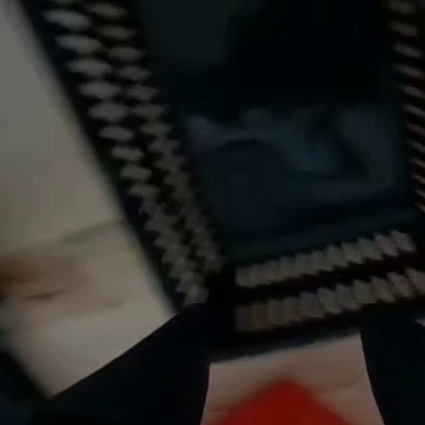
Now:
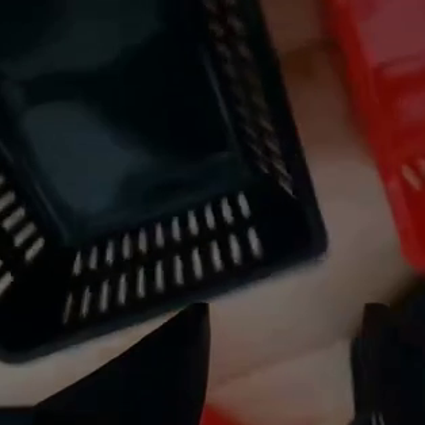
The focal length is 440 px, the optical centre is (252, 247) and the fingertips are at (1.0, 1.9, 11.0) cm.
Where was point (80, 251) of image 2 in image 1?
[243, 265]
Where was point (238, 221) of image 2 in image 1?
[401, 259]
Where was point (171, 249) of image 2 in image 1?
[331, 277]
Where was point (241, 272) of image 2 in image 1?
[402, 305]
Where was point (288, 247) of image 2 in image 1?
out of view
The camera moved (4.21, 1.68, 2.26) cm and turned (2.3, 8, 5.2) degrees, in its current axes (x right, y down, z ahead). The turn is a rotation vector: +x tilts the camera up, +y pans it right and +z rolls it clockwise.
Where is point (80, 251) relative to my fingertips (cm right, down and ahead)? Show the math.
Match in image 1: (243, 265)
Lens distortion: small
With the camera's turn undone = (243, 265) rotated by (-2.3, -8, -5.2) degrees = (183, 287)
Disparity in x = 183 - 80 = 103 px
Pixels from centre = 183 - 252 = -69 px
Depth = (focal length · move right - pixels from centre · move ahead) / disparity = (440 · 4.21 - (-69) · 2.26) / 103 = (1852.4 - (-155.94)) / 103 = 2008.34 / 103 = 19.5 cm
Right of the camera = (x - centre x) · depth / focal length = (80 - 252) · 19.5 / 440 = -7.6 cm
Down from the camera = (y - centre y) · depth / focal length = (251 - 247) · 19.5 / 440 = 0.2 cm
From the fingertips = (right, down, depth) - fingertips = (-7.6, 0.2, 19.5) - (1.0, 1.9, 11.0) = (-8.6, -1.7, 8.5) cm
Would the fingertips close on that exact spot? no
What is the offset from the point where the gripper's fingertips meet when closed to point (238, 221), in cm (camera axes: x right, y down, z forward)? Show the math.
Match in image 1: (401, 259)
Lens distortion: small
With the camera's turn undone = (401, 259) rotated by (-2.3, -8, -5.2) degrees = (337, 266)
Disparity in x = 337 - 238 = 99 px
Pixels from centre = 337 - 252 = 85 px
Depth = (focal length · move right - pixels from centre · move ahead) / disparity = (440 · 4.21 - 85 · 2.26) / 99 = (1852.4 - 192.1) / 99 = 1660.3 / 99 = 16.8 cm
Right of the camera = (x - centre x) · depth / focal length = (238 - 252) · 16.8 / 440 = -0.5 cm
Down from the camera = (y - centre y) · depth / focal length = (221 - 247) · 16.8 / 440 = -1.0 cm
From the fingertips = (right, down, depth) - fingertips = (-0.5, -1.0, 16.8) - (1.0, 1.9, 11.0) = (-1.5, -2.9, 5.8) cm
Would the fingertips close on that exact spot? no
